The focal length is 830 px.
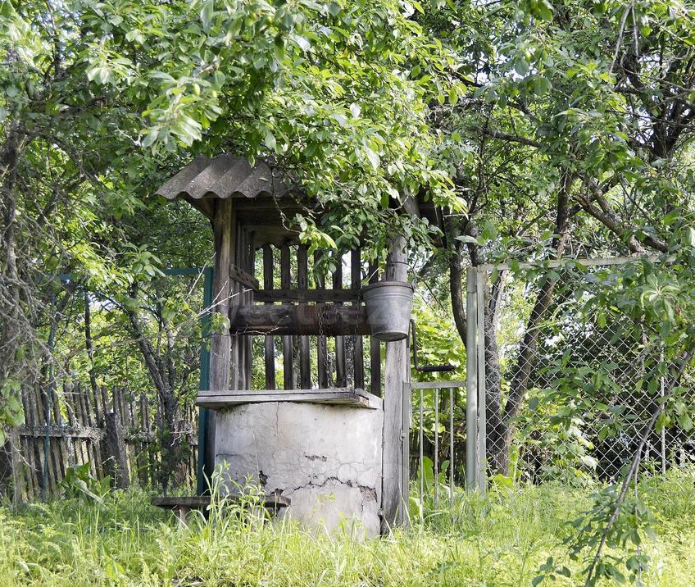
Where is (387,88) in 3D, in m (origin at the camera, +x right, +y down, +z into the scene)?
(0.24, -1.26, 5.16)

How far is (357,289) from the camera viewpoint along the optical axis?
585cm

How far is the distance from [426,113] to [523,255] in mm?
3259

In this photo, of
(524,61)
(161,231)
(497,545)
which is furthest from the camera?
(161,231)

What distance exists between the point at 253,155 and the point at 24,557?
2.39 meters

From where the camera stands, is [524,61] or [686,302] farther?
[524,61]

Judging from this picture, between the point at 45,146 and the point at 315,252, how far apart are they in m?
2.29

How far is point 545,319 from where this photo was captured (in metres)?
7.52

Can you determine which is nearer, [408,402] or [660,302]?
[660,302]

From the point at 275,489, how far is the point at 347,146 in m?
2.04

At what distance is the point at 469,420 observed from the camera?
230 inches

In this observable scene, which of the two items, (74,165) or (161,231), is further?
(161,231)

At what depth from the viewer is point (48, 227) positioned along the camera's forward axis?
348cm

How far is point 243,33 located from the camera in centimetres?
236

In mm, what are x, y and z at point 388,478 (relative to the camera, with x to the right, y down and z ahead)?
(278, 1244, 5526)

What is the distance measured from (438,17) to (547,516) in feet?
14.8

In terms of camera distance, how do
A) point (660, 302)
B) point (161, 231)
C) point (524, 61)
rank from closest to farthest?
point (660, 302)
point (524, 61)
point (161, 231)

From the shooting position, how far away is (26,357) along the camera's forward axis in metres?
3.08

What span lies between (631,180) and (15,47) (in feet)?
8.09

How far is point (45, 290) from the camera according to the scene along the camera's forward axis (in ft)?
12.6

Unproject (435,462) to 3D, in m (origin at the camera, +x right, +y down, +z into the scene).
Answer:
(0.63, 1.22, 5.91)

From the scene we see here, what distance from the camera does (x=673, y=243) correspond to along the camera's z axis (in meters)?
2.57

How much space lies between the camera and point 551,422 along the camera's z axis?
249cm
